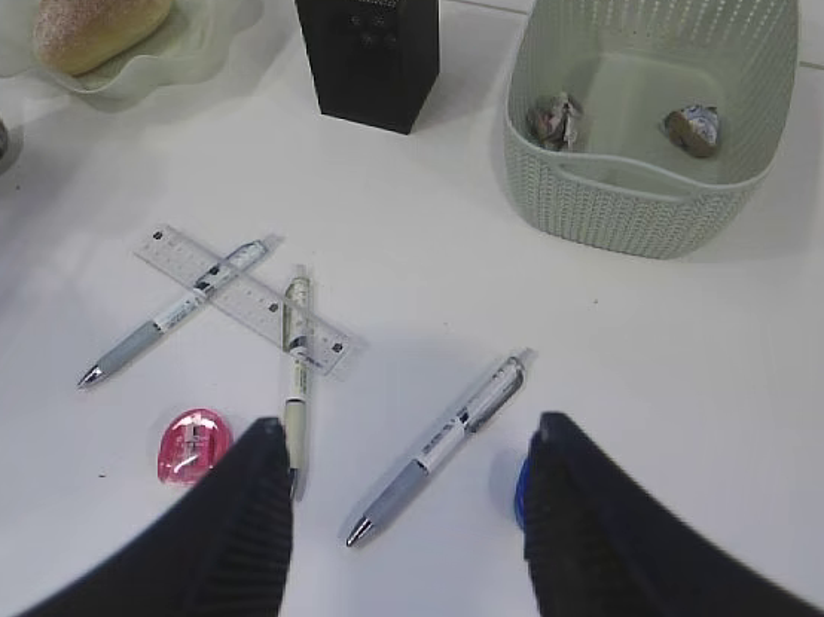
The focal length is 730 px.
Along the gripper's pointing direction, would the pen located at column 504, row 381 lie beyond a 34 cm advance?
no
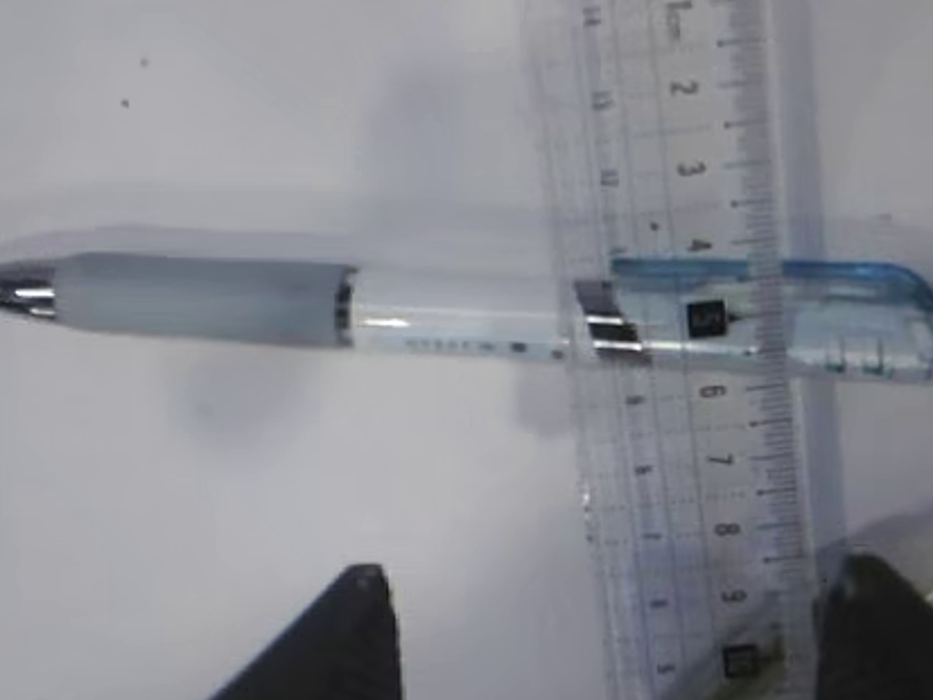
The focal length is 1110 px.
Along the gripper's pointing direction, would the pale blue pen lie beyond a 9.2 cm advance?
no
